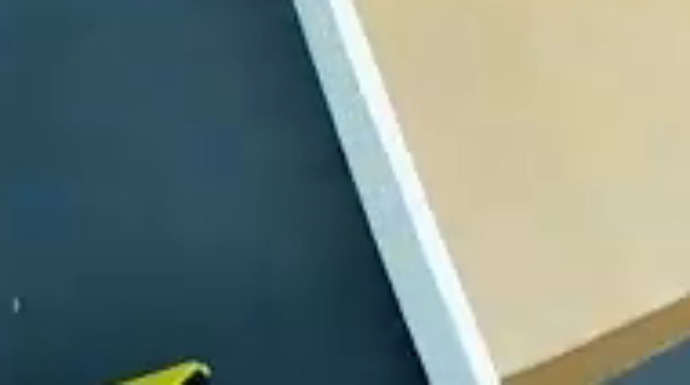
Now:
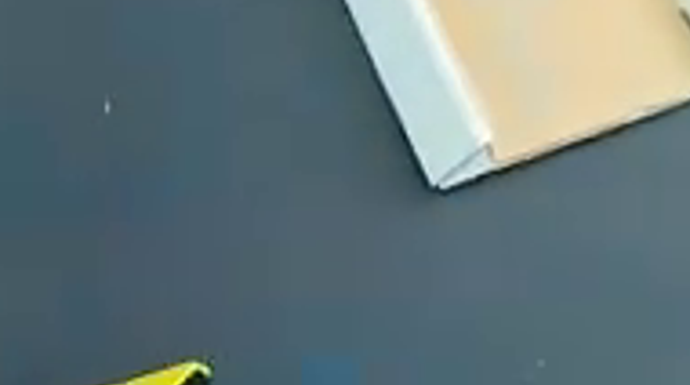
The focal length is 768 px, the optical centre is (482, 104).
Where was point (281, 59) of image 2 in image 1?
[245, 227]
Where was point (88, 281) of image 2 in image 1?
out of view
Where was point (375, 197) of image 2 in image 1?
out of view
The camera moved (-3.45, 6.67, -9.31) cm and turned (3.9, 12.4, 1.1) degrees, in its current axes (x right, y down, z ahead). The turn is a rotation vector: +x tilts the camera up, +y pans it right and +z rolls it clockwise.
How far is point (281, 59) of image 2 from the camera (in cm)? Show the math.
Same point in image 1: (245, 227)
Lens distortion: too large to triangulate
Estimated depth ≈ 27.9 cm
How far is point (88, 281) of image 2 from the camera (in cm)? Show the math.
Same point in image 1: out of view, so can't triangulate
Estimated depth ≈ 21.1 cm
